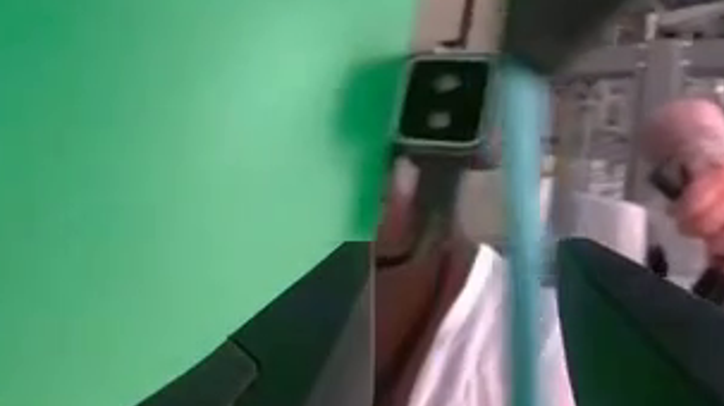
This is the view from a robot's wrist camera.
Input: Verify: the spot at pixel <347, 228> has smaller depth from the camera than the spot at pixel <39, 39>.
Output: no
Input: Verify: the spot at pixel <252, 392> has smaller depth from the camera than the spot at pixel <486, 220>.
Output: yes
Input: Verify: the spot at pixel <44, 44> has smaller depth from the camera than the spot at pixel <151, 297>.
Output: yes
